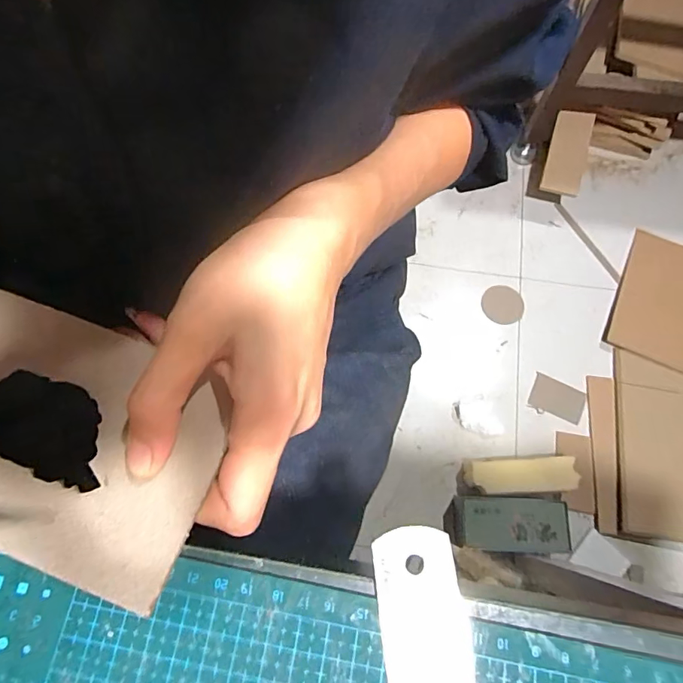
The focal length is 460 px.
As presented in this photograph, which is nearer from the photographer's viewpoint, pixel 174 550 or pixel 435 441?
pixel 174 550

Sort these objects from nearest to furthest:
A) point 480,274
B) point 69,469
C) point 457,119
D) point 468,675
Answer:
point 468,675
point 69,469
point 457,119
point 480,274

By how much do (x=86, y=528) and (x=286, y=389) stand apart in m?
0.089

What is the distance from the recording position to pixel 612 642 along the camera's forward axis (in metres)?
0.160

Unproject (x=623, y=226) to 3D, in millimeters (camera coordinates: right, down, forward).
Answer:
(683, -278, 1112)

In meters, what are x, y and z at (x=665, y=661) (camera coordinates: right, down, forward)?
(0.107, 0.106, 0.156)

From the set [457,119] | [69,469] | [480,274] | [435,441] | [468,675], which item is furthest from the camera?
[480,274]

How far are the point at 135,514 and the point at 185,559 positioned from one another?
0.97 inches

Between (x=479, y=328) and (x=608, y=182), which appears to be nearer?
(x=479, y=328)

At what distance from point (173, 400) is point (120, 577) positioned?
0.063 meters

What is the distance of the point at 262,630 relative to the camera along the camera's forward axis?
16.1cm

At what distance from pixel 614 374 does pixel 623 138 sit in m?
0.626

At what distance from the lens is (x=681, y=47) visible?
109.4 cm

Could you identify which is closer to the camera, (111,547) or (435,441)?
(111,547)

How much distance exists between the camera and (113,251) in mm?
253

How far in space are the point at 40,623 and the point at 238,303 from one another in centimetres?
13.1

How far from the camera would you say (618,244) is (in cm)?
108.8

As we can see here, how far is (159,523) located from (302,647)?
0.215 ft

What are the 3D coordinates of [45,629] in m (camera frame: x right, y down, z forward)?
(-0.102, 0.099, 0.161)

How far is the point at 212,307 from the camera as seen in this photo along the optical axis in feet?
0.572

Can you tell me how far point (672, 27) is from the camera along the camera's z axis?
1.135m

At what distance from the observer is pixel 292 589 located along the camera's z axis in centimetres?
16.5

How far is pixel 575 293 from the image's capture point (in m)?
1.039
